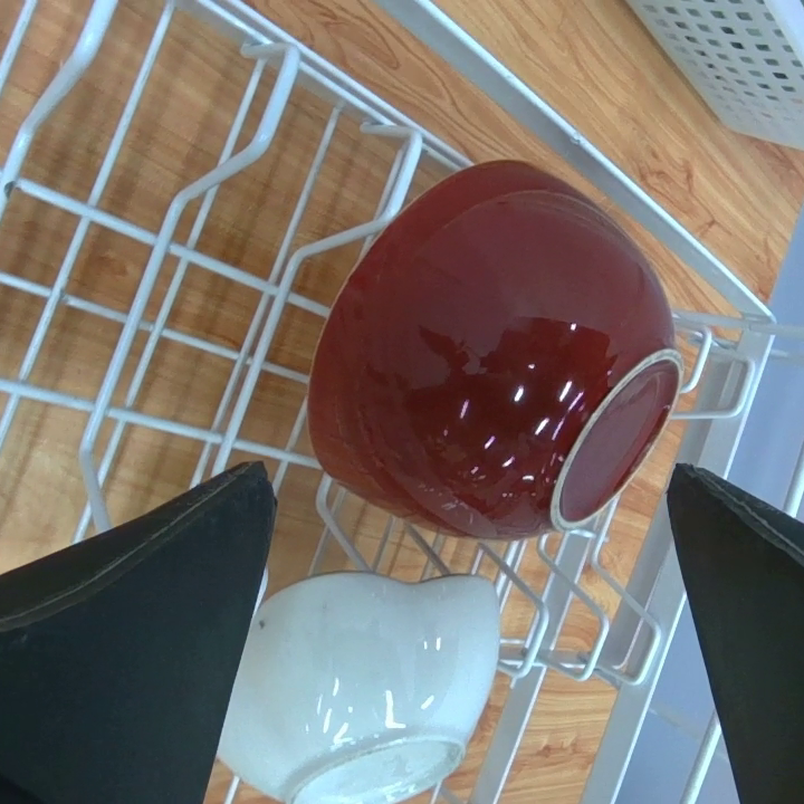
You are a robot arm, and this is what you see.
> From the camera, how far is the dark red bowl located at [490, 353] in inches?
About 6.8 in
